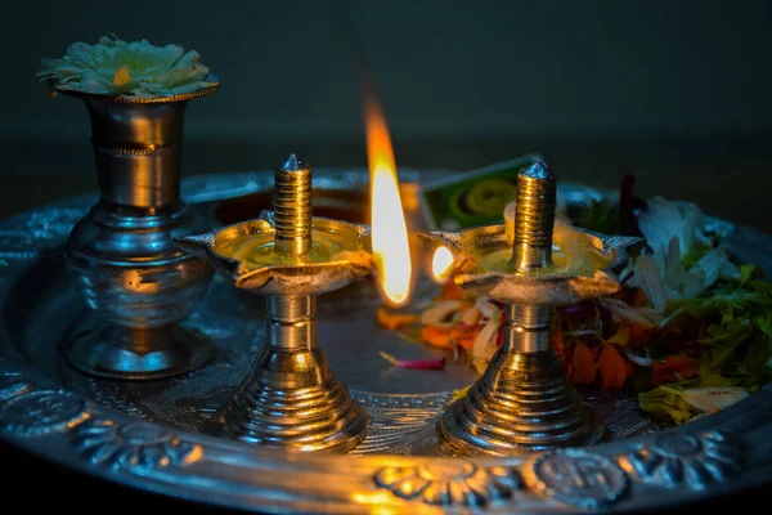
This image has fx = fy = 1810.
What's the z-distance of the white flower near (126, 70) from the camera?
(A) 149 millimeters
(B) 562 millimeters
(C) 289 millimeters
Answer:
(B) 562 millimeters
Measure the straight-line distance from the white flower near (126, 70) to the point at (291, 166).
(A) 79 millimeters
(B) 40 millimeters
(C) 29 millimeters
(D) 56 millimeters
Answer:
(A) 79 millimeters
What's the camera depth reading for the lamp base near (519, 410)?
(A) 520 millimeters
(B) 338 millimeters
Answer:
(A) 520 millimeters
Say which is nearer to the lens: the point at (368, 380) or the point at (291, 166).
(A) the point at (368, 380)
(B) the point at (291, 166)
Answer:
(B) the point at (291, 166)
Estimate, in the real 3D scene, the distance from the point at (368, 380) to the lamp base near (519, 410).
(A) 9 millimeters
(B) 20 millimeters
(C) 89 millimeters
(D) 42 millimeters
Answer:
(C) 89 millimeters
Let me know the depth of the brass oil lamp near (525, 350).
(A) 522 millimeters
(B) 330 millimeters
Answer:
(A) 522 millimeters
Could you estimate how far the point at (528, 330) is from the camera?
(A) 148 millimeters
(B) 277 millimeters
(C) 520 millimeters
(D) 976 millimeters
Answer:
(C) 520 millimeters
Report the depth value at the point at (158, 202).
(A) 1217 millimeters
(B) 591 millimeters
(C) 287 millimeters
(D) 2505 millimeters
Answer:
(B) 591 millimeters
